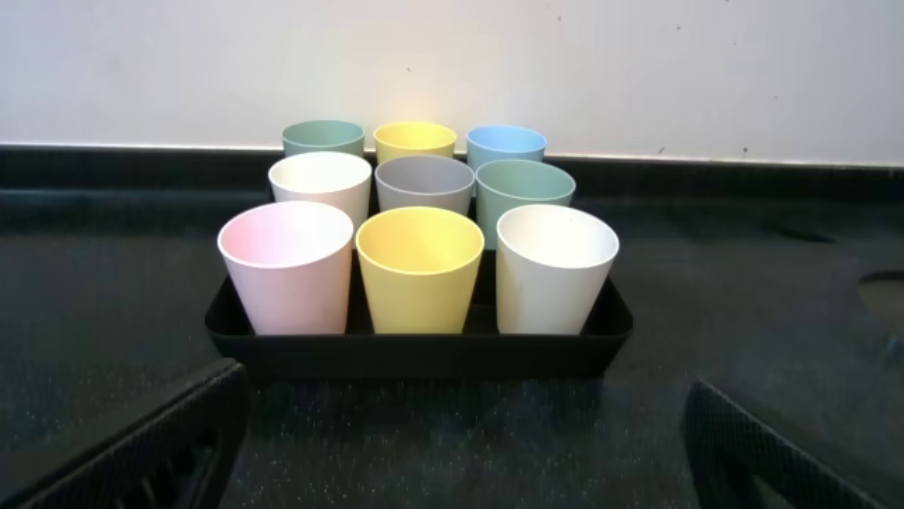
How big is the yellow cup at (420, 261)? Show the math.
Real size: about 8.0 cm
Endpoints: (420, 207), (420, 332)
Size in pixels = 332 - 207 = 125 px
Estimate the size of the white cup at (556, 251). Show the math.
Real size: about 8.5 cm
Endpoints: (555, 332), (558, 205)
Size in pixels = sqrt((558 - 555)^2 + (332 - 205)^2) = 127 px
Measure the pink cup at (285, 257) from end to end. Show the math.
Real size: about 8.3 cm
Endpoints: (285, 202), (285, 334)
Size in pixels = 334 - 202 = 132 px
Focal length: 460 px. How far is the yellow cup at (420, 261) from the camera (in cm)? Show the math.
Distance from the camera = focal length * real size / size in pixels = 460 * 8.0 / 125 = 29.4 cm
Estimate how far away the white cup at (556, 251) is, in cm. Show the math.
Distance from the camera = focal length * real size / size in pixels = 460 * 8.5 / 127 = 30.8 cm
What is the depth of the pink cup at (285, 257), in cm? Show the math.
Distance from the camera = focal length * real size / size in pixels = 460 * 8.3 / 132 = 28.9 cm
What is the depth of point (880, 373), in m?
0.317
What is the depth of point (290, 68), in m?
0.438
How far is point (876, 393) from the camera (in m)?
0.301
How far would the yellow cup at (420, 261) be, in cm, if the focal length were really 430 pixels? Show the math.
Distance from the camera = focal length * real size / size in pixels = 430 * 8.0 / 125 = 27.5 cm
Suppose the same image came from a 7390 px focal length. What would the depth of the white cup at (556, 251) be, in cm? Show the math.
Distance from the camera = focal length * real size / size in pixels = 7390 * 8.5 / 127 = 494.6 cm
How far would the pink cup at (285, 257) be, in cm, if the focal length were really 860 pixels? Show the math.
Distance from the camera = focal length * real size / size in pixels = 860 * 8.3 / 132 = 54.1 cm
